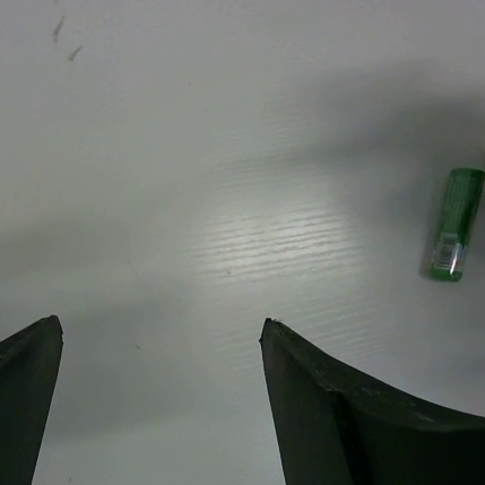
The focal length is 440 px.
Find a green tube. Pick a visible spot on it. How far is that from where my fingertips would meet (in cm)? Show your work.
Where the fingertips would meet: at (160, 327), depth ≈ 14.9 cm
Green tube: at (464, 191), depth ≈ 26.3 cm
Ahead = object depth − fingertip depth = 26.3 − 14.9 = 11.4 cm
Right of the fingertips ≈ 17.7 cm
Down from the fingertips ≈ -6.7 cm
Straight-line distance = √(ahead² + right² + down²) = √(11.4² + 17.7² + (-6.7)²) = 22.1 cm
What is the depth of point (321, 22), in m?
0.270
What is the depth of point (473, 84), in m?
0.276
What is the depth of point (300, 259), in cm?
27.5
